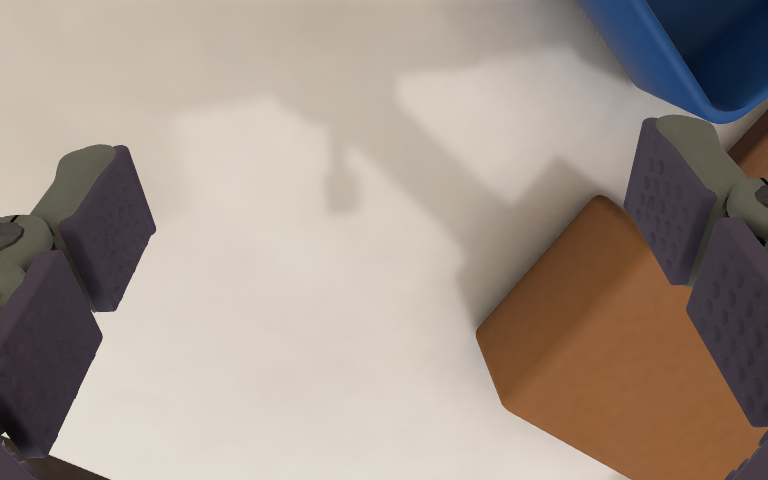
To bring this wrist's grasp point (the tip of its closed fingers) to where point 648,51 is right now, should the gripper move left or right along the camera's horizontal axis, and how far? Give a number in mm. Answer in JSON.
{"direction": "right", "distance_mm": 76}

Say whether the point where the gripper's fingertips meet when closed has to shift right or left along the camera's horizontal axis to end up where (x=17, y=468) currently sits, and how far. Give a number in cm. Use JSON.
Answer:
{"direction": "left", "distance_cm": 4.3}

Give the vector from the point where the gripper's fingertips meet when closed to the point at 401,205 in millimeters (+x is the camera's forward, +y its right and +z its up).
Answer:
(102, 6, -1)

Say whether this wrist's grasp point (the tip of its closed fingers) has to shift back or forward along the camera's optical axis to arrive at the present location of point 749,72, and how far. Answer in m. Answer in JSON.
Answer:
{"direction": "forward", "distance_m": 0.052}

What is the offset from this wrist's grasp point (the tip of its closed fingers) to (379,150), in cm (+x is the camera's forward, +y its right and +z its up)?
(9.2, -0.2, 1.8)

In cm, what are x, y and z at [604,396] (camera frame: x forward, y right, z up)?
(22.5, 7.8, -5.5)

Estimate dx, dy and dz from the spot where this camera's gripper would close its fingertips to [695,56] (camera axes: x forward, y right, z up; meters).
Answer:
(0.079, 0.107, 0.048)

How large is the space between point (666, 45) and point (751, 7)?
0.066 meters

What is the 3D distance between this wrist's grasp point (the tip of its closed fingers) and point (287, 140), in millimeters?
96

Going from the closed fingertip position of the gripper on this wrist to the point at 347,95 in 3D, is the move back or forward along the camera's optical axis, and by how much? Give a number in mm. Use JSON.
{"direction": "forward", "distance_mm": 83}

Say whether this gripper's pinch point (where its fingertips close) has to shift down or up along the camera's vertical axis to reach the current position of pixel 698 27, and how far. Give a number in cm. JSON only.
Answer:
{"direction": "up", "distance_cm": 5.8}

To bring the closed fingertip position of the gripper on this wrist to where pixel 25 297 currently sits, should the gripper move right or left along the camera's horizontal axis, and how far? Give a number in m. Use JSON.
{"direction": "left", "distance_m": 0.055}

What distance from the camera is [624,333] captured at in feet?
0.703

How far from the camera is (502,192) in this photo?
0.796ft

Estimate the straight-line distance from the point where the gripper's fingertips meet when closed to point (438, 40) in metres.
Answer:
0.096

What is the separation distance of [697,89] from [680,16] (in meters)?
0.051

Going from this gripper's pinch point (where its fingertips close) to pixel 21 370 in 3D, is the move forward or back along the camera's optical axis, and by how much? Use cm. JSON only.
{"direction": "back", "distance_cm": 4.5}

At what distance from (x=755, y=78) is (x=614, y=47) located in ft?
0.144

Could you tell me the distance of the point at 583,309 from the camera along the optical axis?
21.4 centimetres

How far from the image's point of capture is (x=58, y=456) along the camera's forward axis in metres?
0.277
